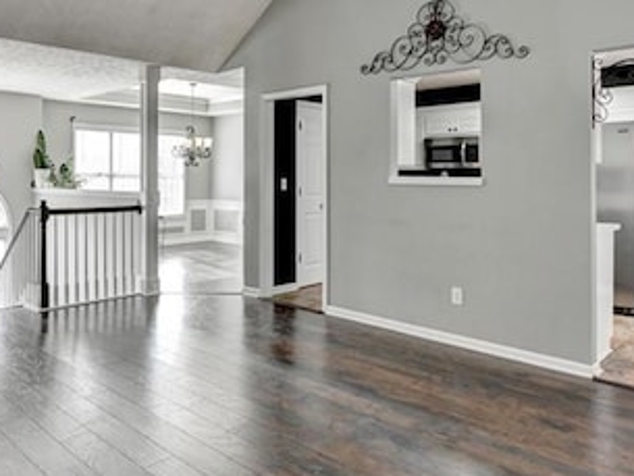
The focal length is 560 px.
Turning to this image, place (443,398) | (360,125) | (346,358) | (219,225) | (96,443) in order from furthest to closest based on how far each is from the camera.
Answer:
(219,225)
(360,125)
(346,358)
(443,398)
(96,443)

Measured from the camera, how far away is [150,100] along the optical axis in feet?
19.5

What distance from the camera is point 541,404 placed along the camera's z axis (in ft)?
11.3

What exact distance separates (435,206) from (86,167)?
301 inches

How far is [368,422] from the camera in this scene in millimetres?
3187

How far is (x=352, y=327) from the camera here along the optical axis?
5061mm

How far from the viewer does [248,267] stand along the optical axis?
624 cm

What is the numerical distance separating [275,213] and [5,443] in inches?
145

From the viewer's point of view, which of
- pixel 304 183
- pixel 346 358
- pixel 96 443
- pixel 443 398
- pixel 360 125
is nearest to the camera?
pixel 96 443

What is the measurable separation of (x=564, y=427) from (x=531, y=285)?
1.19 m

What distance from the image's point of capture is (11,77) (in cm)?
707

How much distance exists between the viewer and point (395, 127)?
4.85 m

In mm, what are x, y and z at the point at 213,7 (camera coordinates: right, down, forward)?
(-1030, -2292, 5263)

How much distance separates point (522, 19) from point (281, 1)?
2.59 meters

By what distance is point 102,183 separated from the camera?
34.0 feet

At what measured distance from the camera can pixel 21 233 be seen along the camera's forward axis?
6.17 m

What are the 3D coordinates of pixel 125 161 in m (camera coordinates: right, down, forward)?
(-3.72, -1.53, 10.64)

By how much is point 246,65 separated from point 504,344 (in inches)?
150

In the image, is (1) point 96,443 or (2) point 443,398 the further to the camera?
(2) point 443,398

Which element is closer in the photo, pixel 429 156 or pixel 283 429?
pixel 283 429

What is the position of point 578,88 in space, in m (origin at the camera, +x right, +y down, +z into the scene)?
(1.78, -1.04, 3.75)

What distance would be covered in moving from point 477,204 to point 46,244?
4.05 meters
